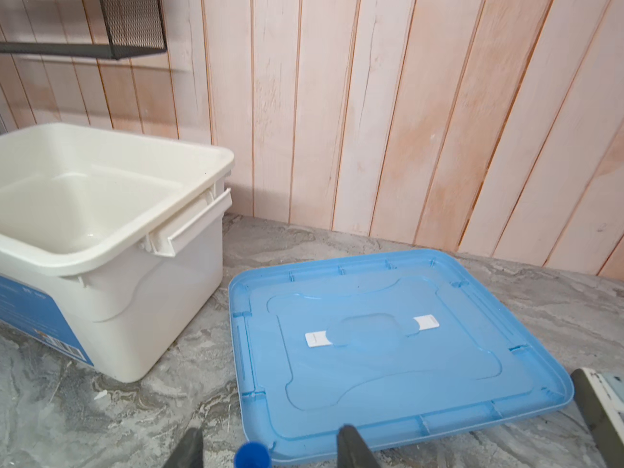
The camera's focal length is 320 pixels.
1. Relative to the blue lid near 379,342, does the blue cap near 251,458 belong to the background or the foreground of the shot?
the foreground
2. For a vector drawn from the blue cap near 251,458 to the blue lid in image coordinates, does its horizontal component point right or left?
right
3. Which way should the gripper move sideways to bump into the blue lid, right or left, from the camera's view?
right
